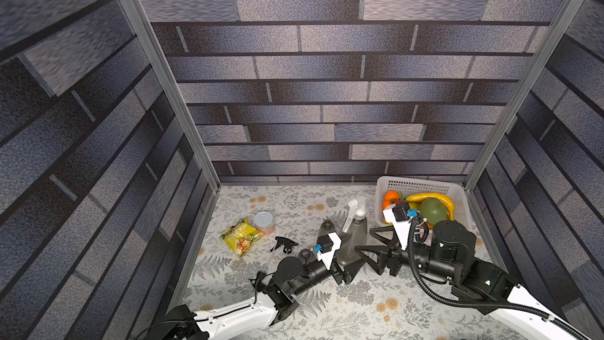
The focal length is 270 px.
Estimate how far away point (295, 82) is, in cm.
92.1
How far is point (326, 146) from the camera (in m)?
1.132
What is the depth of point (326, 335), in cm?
82.1
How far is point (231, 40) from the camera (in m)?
0.816
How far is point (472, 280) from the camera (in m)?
0.475
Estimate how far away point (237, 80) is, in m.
0.909
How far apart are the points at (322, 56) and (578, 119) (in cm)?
75.6
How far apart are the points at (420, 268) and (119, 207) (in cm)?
76.5
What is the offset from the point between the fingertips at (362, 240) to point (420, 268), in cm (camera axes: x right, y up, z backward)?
10.7, -4.7, 8.6
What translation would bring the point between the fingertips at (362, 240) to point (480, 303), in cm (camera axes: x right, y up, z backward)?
18.6, -9.0, 16.2
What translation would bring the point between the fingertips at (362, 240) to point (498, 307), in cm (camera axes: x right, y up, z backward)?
20.6, -9.1, 17.7
